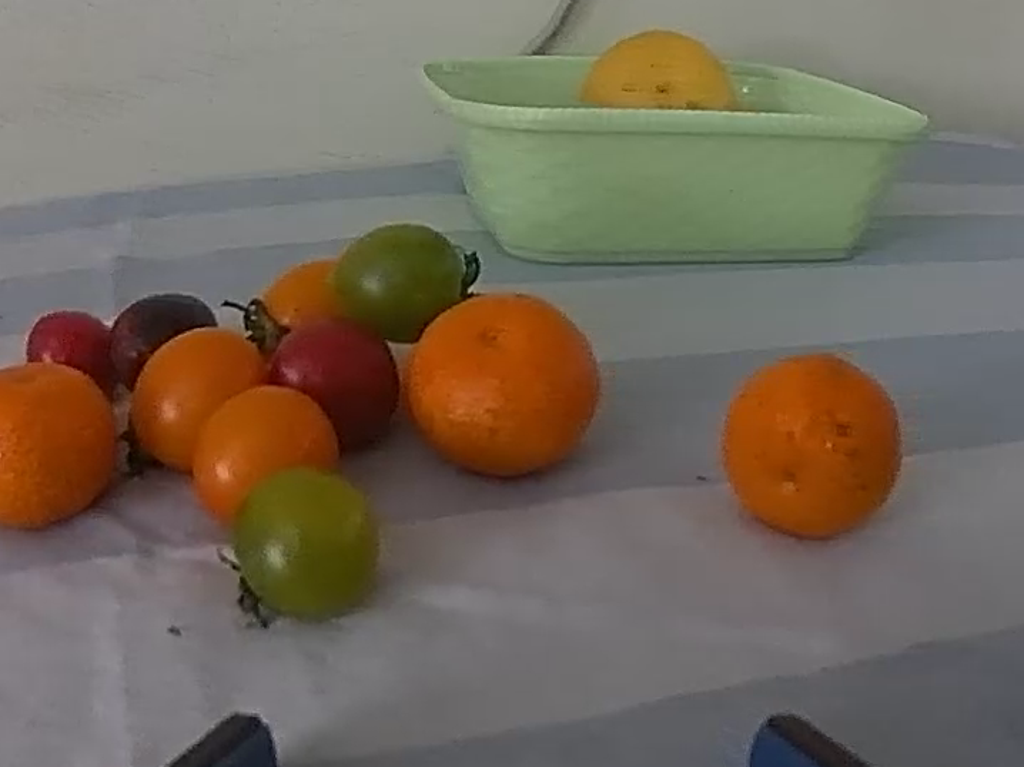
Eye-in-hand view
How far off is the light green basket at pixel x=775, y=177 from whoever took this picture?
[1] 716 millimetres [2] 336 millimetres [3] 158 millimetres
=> [2] 336 millimetres
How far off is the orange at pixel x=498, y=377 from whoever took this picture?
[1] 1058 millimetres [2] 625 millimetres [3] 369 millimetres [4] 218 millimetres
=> [4] 218 millimetres
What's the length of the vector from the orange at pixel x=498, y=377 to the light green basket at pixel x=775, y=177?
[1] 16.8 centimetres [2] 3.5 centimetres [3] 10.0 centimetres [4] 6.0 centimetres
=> [1] 16.8 centimetres
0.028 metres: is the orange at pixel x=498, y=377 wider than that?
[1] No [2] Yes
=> [2] Yes
